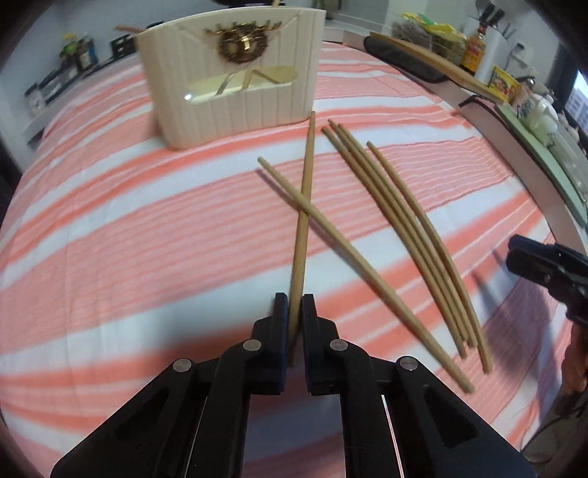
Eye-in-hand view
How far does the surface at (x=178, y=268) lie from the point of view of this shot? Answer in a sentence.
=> Seen from the camera, the surface at (x=178, y=268) lies at a depth of 13.1 centimetres.
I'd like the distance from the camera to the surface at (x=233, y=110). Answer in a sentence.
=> The surface at (x=233, y=110) appears at a camera distance of 17.2 centimetres.
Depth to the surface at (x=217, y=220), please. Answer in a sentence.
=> The camera is separated from the surface at (x=217, y=220) by 15.0 centimetres.
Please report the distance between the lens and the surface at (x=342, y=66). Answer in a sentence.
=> The camera sees the surface at (x=342, y=66) at a depth of 32.9 centimetres.
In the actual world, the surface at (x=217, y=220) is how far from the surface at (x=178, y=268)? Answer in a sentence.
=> Taking depth into account, the surface at (x=217, y=220) and the surface at (x=178, y=268) are 4.3 centimetres apart.
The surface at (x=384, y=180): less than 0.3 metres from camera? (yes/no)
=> yes
